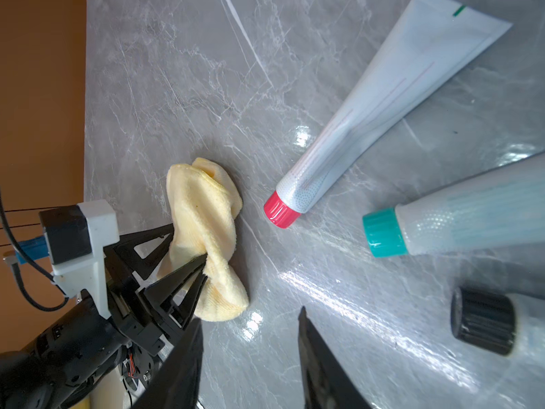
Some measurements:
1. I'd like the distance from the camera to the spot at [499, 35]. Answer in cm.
12.9 centimeters
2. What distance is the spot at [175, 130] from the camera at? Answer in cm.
29.2 centimeters
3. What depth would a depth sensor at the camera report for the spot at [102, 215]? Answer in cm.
15.9 centimeters
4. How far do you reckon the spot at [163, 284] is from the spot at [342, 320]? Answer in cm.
15.8 centimeters
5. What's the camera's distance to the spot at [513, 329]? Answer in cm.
11.8 centimeters
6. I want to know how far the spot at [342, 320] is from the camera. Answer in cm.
19.1 centimeters
